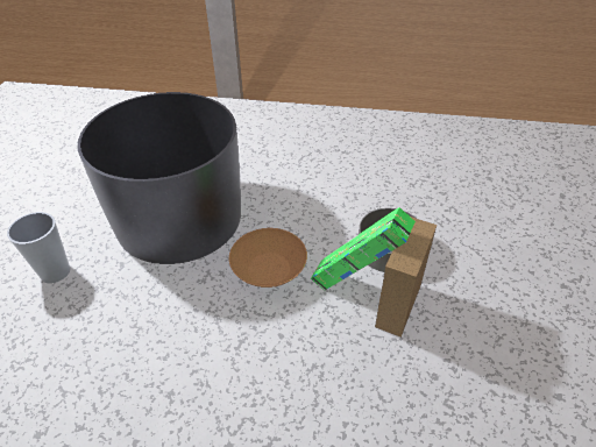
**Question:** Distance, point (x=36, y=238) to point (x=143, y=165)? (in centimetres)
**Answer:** 24.4

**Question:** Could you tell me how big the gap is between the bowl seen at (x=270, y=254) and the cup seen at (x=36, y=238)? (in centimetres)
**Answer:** 27.5

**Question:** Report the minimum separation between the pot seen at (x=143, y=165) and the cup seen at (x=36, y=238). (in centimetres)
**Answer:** 7.3

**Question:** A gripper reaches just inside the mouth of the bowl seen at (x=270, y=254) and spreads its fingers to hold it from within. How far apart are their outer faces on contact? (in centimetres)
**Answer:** 12.8

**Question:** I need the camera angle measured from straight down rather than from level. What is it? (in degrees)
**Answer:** 46

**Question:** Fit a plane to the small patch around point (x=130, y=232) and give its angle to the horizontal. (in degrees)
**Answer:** 86

